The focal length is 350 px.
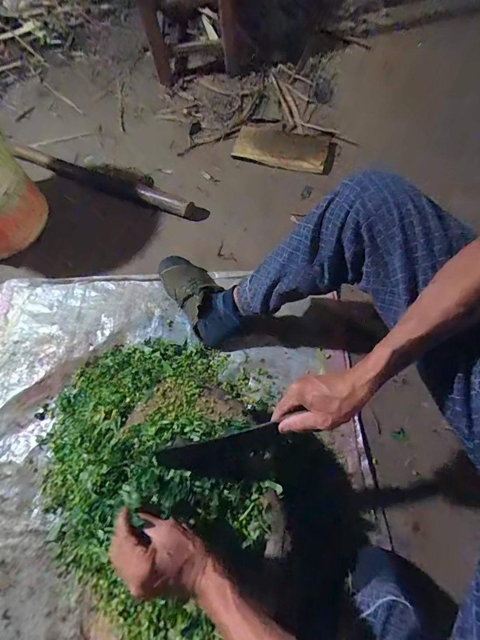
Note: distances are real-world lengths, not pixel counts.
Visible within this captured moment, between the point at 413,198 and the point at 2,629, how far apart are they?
975 millimetres

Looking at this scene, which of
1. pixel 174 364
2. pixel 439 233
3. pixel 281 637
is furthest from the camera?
pixel 174 364

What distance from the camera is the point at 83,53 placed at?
4.293 feet

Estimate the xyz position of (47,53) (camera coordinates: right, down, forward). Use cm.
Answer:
(-72.0, -99.7, 129.5)

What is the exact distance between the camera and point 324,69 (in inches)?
46.11

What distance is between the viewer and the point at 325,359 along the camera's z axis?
77.7 cm

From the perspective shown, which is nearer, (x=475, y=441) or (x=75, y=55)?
(x=475, y=441)

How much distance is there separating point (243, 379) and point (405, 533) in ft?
1.38

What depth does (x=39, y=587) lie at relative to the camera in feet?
2.10

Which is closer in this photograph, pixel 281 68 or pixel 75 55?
pixel 281 68

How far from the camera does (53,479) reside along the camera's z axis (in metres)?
0.71

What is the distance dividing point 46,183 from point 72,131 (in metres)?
0.26

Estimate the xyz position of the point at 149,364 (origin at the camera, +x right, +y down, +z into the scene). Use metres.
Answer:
(-0.200, 0.098, 0.766)

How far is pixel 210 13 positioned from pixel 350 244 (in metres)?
1.18

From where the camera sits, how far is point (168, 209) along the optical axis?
0.93 meters

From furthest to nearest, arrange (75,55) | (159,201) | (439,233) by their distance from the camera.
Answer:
1. (75,55)
2. (159,201)
3. (439,233)

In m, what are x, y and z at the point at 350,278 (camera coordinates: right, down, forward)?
(0.167, -0.063, 0.523)

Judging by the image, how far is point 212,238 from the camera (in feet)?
3.05

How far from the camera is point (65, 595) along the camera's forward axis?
2.072 ft

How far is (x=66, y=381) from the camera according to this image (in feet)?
2.58

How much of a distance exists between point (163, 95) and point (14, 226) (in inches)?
26.17

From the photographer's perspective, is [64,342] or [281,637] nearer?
[281,637]

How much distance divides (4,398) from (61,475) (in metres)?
0.23
